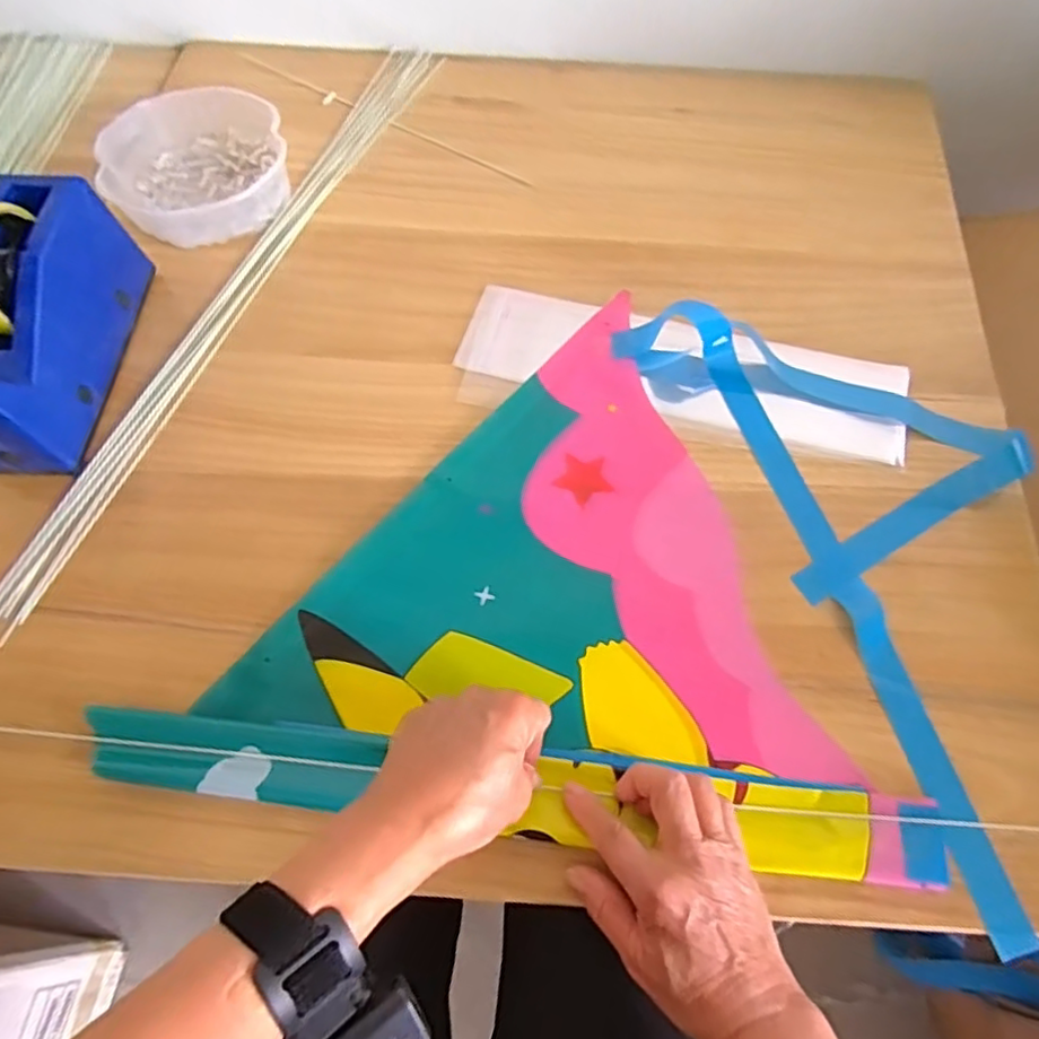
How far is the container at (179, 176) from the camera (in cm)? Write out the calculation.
Opposite edges: (94, 174), (289, 175)
Physical size ≈ 17.6 cm
Apparent size = √((289 - 94)² + (175 - 174)²) = 195 px
Focal length ≈ 690 px
Distance from the camera = focal length · physical size / apparent size = 690 · 17.6 / 195 = 62.3 cm
